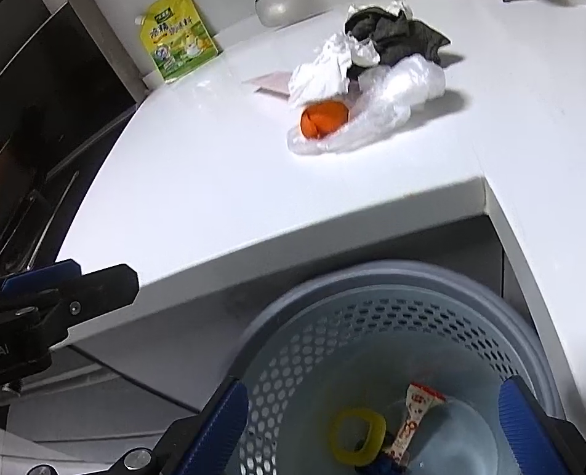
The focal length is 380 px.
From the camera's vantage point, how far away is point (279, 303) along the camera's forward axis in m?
0.31

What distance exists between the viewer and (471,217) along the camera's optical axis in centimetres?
24.4

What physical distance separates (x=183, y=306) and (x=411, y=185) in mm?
238

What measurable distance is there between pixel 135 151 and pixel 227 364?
37.3 cm

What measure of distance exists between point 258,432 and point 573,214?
0.30 m

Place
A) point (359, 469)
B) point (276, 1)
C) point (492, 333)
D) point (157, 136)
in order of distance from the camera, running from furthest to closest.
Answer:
point (276, 1) > point (157, 136) > point (359, 469) > point (492, 333)

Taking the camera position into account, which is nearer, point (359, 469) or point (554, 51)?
point (554, 51)

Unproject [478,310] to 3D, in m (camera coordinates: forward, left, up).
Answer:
(0.235, -0.127, -0.049)

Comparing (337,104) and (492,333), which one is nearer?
(492,333)

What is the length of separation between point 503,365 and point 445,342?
7.2cm

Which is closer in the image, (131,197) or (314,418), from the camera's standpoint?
(314,418)

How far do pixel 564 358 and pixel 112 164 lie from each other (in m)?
0.61

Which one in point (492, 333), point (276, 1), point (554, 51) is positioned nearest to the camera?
point (492, 333)

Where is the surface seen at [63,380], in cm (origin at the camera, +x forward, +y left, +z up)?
(50.9, 39.2, -21.0)

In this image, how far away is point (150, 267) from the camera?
30.9 cm

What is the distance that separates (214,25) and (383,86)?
56.5 centimetres

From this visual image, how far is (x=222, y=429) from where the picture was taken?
9.3 cm

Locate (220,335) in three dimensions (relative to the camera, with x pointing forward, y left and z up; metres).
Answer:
(0.393, 0.080, -0.102)

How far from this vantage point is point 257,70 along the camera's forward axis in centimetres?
51.4

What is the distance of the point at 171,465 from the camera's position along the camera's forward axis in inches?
2.85

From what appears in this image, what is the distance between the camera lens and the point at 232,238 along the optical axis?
280 millimetres

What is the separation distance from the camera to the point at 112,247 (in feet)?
1.21

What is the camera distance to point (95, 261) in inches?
14.58
